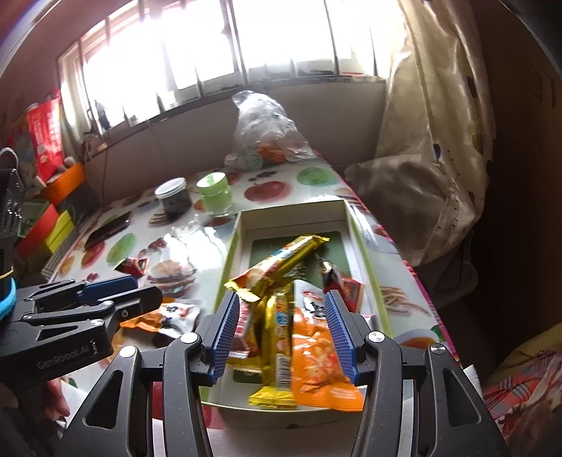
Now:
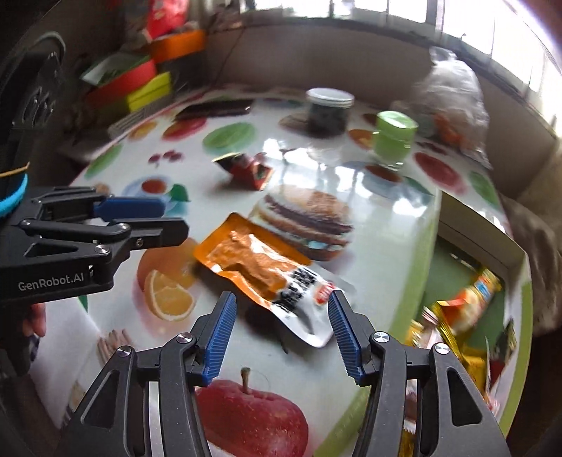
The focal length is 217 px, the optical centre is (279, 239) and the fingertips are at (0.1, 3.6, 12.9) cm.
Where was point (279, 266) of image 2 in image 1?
[159, 309]
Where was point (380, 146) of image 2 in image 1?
[209, 205]
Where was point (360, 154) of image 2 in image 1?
[202, 217]
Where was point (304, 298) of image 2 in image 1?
[173, 318]
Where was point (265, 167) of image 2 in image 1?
[143, 260]
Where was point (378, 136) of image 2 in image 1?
[204, 199]
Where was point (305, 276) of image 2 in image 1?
[172, 307]
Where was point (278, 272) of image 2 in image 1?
[158, 311]
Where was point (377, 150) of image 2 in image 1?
[208, 209]
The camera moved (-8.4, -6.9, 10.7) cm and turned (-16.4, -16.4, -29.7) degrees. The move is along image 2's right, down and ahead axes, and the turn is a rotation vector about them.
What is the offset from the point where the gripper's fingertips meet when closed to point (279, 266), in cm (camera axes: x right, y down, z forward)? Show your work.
Match in image 1: (159, 309)
Lens distortion: large, but it mostly cancels out here
With the camera's turn undone = (159, 309) rotated by (16.4, 16.4, 29.7) degrees = (229, 198)
Parallax in y = 198 - 266 = -68 px
Pixels from centre = 198 - 239 = -41 px
Depth = (focal length * move down - pixels from centre * move ahead) / parallax = (217 * (-6.9) - (-41) * 10.7) / (-68) = (-1497.3 - (-438.7)) / (-68) = -1058.6 / (-68) = 15.6 cm
Right of the camera = (x - centre x) * depth / focal length = (279 - 279) * 15.6 / 217 = 0.0 cm
Down from the camera = (y - centre y) * depth / focal length = (266 - 239) * 15.6 / 217 = 1.9 cm
Offset = (right, down, depth) - fingertips = (0.0, 1.9, 15.6) - (0.1, 3.6, 12.9) = (-0.1, -1.7, 2.7) cm
Is that point where the fingertips would close? no
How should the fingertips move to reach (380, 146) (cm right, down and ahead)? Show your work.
Match in image 1: (209, 205)
Lens distortion: too large to triangulate
Depth by eye ≈ 23.9 cm
Right of the camera ≈ 13.0 cm
Down from the camera ≈ -12.0 cm
Offset = (right, down, depth) - fingertips = (13.0, -12.0, 23.9) - (0.1, 3.6, 12.9) = (12.9, -15.6, 11.0) cm
Is that point where the fingertips would close? no
